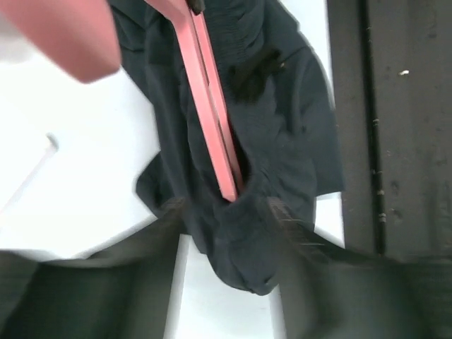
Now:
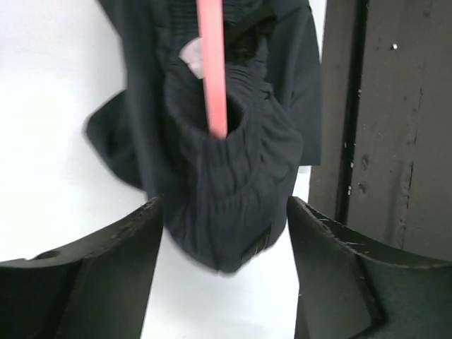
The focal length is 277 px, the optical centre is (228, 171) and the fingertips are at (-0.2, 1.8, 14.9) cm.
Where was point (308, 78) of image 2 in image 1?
[319, 112]
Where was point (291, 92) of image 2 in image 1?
[301, 128]
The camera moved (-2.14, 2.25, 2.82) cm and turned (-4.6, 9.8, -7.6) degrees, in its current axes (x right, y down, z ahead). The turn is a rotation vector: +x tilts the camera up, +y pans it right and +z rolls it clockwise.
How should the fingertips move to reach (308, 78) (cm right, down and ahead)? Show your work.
Match in image 1: (319, 112)
Lens distortion: small
With the camera's turn undone = (319, 112) rotated by (4.6, -9.8, 7.6) degrees = (278, 101)
Disparity in x = 278 - 308 = -30 px
Pixels from centre = 278 - 228 = 50 px
Depth = (focal length * move right - pixels from centre * move ahead) / disparity = (277 * (-2.14) - 50 * 2.82) / (-30) = (-592.78 - 141) / (-30) = -733.78 / (-30) = 24.5 cm
Right of the camera ~ 7.2 cm
Down from the camera ~ -8.4 cm
Offset = (right, down, depth) - fingertips = (7.2, -8.4, 24.5) - (-0.2, 1.8, 14.9) = (7.4, -10.2, 9.6) cm
Between the fingers? no
